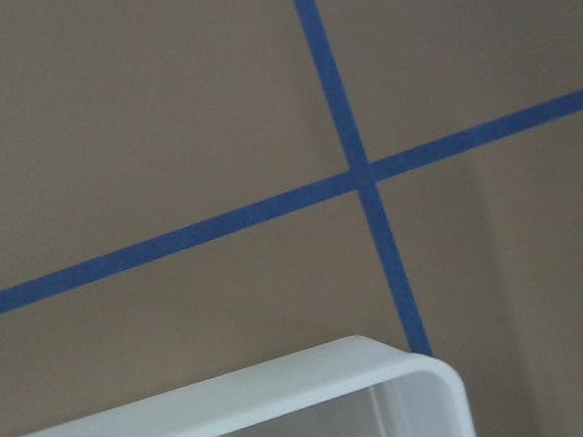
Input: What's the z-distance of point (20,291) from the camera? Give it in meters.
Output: 0.273
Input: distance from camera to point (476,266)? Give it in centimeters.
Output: 28.7
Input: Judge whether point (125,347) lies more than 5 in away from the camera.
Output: Yes.
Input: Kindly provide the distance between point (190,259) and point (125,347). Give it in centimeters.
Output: 5.0
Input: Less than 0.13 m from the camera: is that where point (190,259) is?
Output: No.
